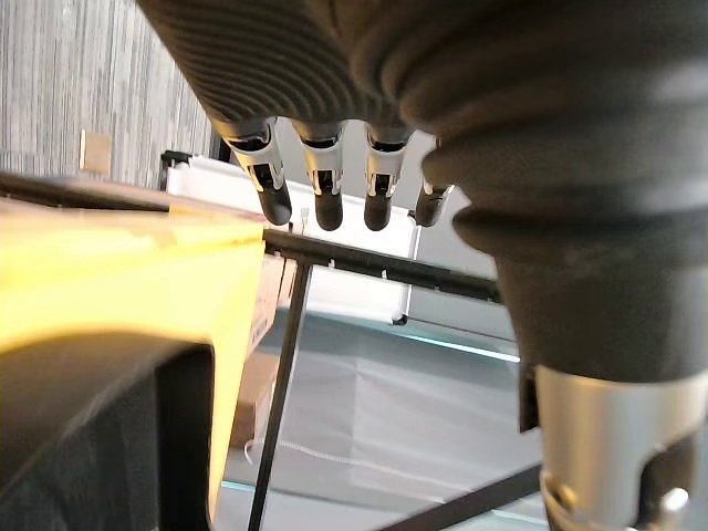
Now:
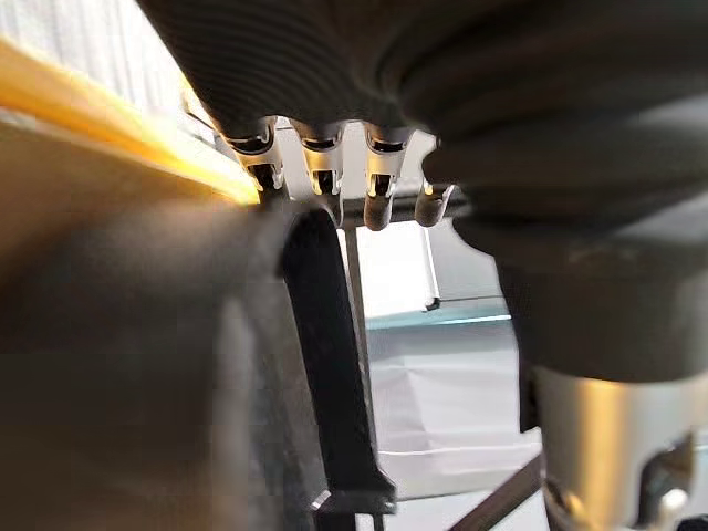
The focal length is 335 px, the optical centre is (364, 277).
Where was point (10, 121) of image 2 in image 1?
out of view
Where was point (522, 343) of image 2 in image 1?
on the gripper
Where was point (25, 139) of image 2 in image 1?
out of view
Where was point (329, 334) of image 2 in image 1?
[195, 397]
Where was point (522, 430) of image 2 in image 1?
on the gripper
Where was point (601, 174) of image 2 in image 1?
on the gripper
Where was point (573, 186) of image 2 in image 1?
on the gripper
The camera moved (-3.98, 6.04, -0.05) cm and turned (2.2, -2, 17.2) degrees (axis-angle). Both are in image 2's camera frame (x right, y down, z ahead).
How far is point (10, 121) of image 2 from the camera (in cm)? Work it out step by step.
Same point in image 1: out of view, so can't triangulate
Depth by eye ≈ 7.0 cm
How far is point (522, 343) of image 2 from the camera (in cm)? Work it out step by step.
Same point in image 1: it moves with the camera, so can't triangulate
Depth by eye ≈ 6.5 cm
